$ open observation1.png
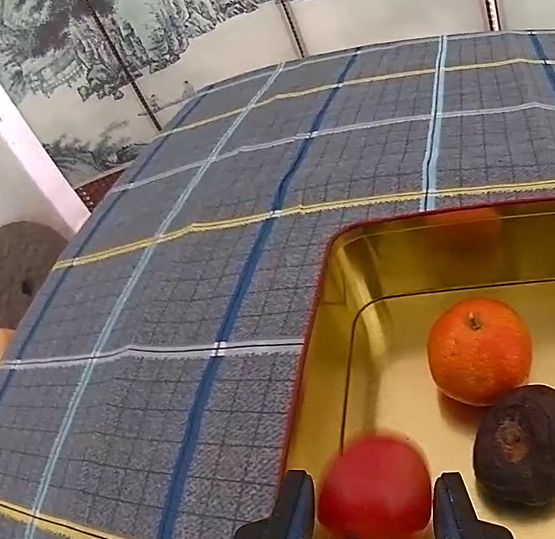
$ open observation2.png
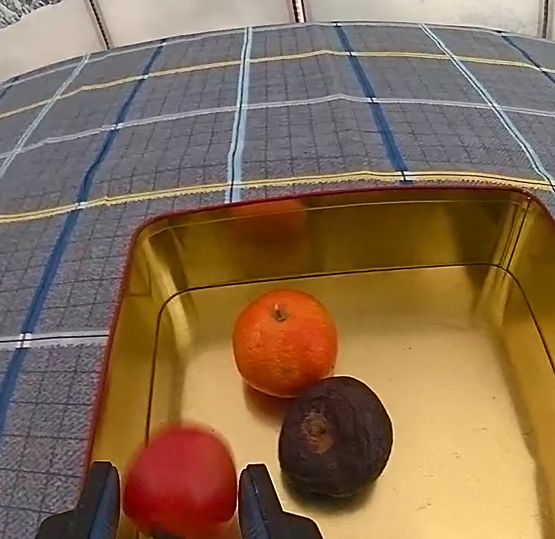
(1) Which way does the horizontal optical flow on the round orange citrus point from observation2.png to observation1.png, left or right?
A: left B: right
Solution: B
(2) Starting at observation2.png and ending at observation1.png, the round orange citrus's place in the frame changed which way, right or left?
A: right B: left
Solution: A
